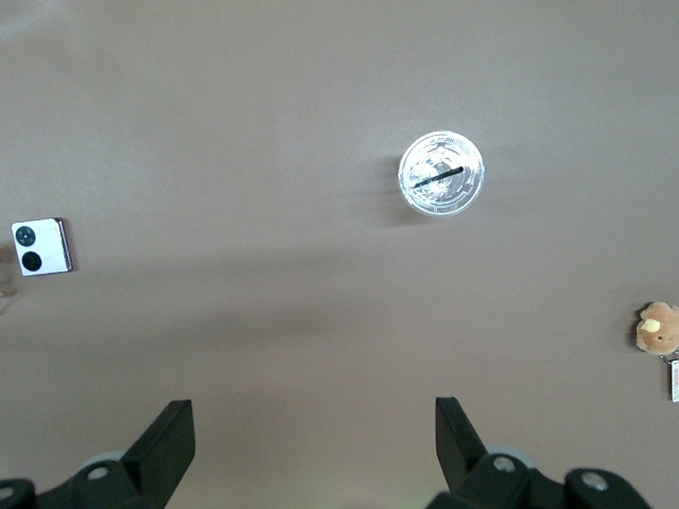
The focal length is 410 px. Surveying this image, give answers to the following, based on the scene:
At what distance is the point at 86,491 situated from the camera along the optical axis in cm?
9.7

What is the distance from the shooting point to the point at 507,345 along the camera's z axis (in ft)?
2.105

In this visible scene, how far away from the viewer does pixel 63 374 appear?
0.685 meters

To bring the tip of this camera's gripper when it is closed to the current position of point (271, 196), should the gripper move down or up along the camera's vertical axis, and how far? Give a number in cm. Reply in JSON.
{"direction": "up", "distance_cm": 15.0}

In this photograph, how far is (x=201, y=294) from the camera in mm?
652

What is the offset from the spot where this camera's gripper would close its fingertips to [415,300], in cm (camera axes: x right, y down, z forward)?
(12.4, 0.9, 47.4)

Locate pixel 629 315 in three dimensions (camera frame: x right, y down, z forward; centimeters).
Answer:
(44.2, 9.1, 62.5)

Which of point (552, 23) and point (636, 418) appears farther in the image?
point (636, 418)

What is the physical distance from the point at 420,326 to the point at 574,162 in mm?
331

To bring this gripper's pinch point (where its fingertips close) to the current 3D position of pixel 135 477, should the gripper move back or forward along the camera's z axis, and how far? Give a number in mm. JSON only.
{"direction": "back", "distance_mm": 53}

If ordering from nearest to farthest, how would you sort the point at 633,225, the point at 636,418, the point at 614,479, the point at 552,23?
the point at 614,479 < the point at 552,23 < the point at 633,225 < the point at 636,418

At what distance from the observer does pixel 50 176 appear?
0.634 meters

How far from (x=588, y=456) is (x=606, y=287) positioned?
0.283 m

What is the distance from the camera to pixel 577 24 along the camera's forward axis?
566 mm

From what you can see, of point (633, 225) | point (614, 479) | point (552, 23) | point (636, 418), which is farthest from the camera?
point (636, 418)

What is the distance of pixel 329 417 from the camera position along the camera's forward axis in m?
0.674

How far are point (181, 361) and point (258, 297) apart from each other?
6.72 inches

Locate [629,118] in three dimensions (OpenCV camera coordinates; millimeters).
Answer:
(411, -197, 581)

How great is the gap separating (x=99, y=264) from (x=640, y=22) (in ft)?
2.859

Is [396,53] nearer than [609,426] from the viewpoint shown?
Yes

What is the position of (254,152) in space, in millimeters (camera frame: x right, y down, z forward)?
(-132, -156, 614)

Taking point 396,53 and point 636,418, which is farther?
point 636,418

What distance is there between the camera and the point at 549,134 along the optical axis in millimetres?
590

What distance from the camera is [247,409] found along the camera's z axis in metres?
0.679

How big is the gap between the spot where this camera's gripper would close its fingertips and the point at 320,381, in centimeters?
52.2

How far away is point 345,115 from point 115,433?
0.652 m

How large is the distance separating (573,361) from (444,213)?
364 millimetres
